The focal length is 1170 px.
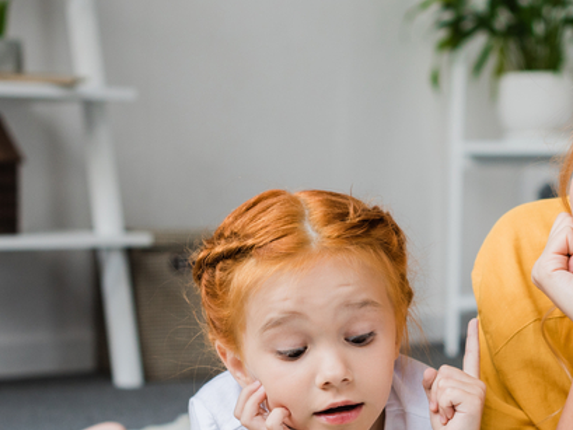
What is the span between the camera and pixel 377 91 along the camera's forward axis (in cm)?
353

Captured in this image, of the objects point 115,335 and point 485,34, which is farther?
point 485,34

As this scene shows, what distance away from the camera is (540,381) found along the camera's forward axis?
103cm

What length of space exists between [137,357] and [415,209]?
121cm

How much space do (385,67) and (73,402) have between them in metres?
1.55

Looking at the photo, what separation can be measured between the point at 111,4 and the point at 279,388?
7.39ft

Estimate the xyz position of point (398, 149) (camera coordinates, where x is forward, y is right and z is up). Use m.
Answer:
(3.59, 0.34, 0.20)

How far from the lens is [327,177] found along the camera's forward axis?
3.42 m

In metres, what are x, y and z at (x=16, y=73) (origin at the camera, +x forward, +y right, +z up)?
(2.62, -0.58, 0.30)

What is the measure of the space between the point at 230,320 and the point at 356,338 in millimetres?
120

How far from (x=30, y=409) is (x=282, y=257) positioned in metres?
1.56

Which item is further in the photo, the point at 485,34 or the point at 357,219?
the point at 485,34

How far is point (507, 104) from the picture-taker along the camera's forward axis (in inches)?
129

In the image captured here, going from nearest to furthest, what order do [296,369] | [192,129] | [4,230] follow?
1. [296,369]
2. [4,230]
3. [192,129]

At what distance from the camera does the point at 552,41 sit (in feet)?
10.7

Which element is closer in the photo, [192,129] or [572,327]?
[572,327]

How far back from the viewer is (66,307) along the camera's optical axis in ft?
9.87

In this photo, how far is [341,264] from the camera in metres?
0.94

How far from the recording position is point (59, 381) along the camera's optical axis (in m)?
2.80

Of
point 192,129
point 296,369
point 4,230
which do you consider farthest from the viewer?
point 192,129

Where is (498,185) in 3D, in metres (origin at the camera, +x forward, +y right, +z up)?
(3.77, 0.68, 0.10)

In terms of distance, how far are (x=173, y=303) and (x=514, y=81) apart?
3.75 ft

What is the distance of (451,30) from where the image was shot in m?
3.37
